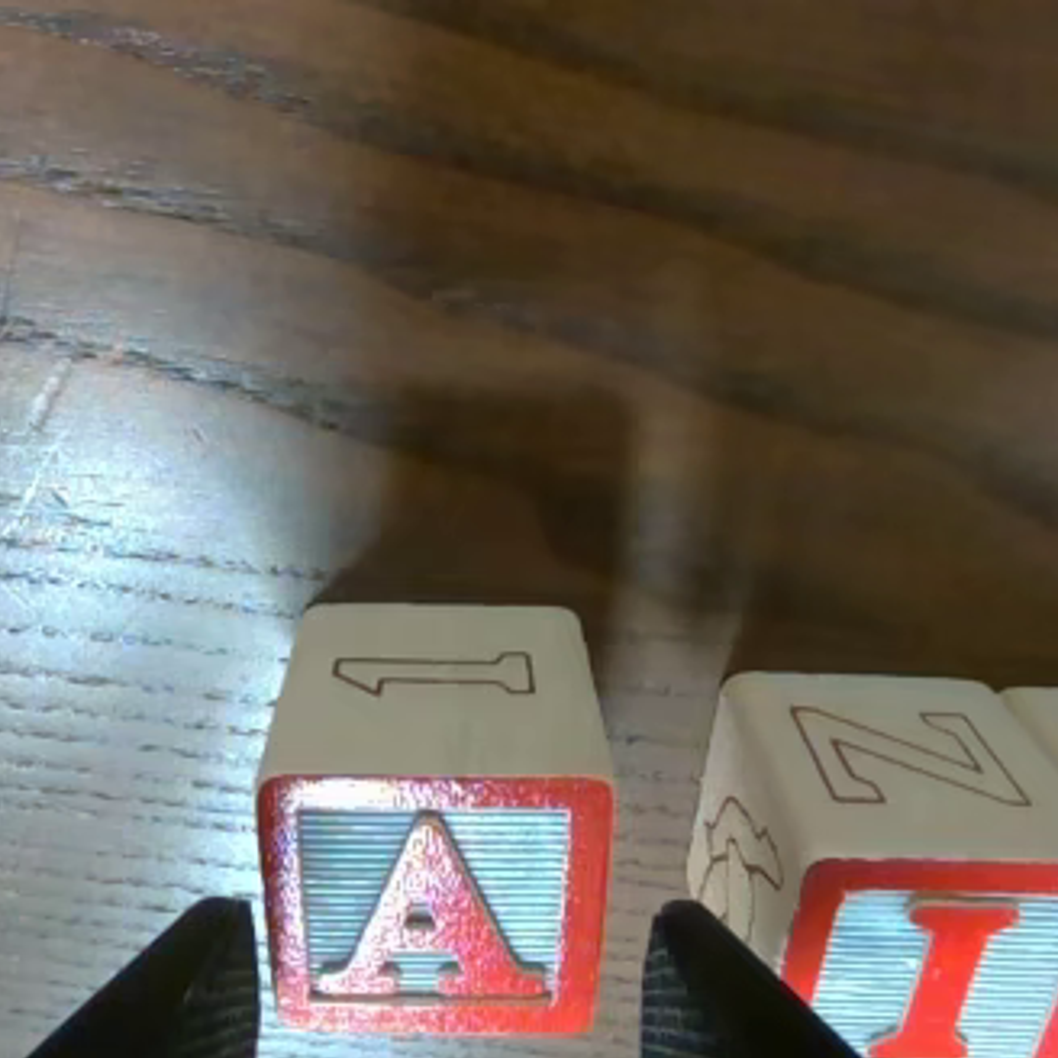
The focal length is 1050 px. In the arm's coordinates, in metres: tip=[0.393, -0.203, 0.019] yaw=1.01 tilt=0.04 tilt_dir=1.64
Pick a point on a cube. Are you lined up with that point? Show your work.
Cube: at (437, 762)
Going straight down, the gripper lands at: (430, 953)
Gap right in the image ≈ 0.000 m
Gap up in the image ≈ 0.020 m
Image right, in the arm's axes = (cos(yaw), sin(yaw)) = (cos(1.01), sin(1.01)) = (0.532, 0.847)
Image up, in the arm's axes = (-sin(yaw), cos(yaw)) = (-0.847, 0.532)
Move = gap right × image right + gap up × image up = 0.000 × (0.532, 0.847) + 0.020 × (-0.847, 0.532) = (-0.017, 0.011) m
New position = tip + move = (0.393, -0.203) + (-0.017, 0.011) = (0.376, -0.192) m
Distance to move = √((-0.017)² + 0.011²) = 0.02025 m
Lined up (within 0.02 m)? 0.02025 ≥ 0.02, so no
